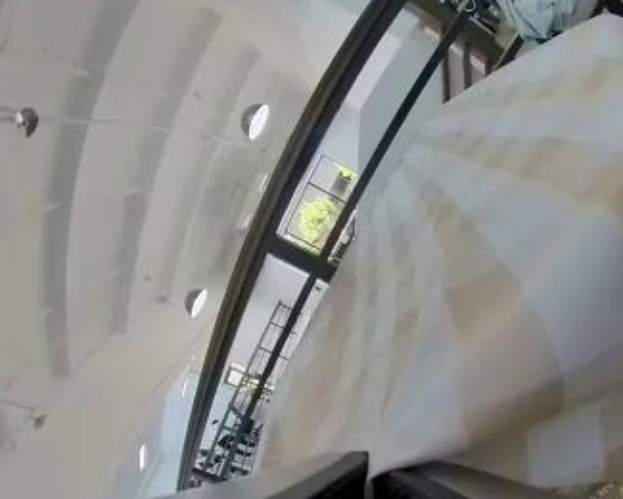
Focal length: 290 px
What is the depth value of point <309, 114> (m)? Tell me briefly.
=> Roughly 0.718 metres.
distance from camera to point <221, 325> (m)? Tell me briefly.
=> Estimated at 0.894 metres.
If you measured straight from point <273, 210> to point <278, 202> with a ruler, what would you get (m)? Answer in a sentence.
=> That's roughly 0.025 metres.
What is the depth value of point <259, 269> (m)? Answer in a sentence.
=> I'd estimate 0.857 metres.
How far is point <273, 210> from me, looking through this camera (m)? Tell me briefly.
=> Depth: 0.784 metres.
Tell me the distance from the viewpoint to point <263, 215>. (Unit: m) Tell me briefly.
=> Maybe 0.794 metres.
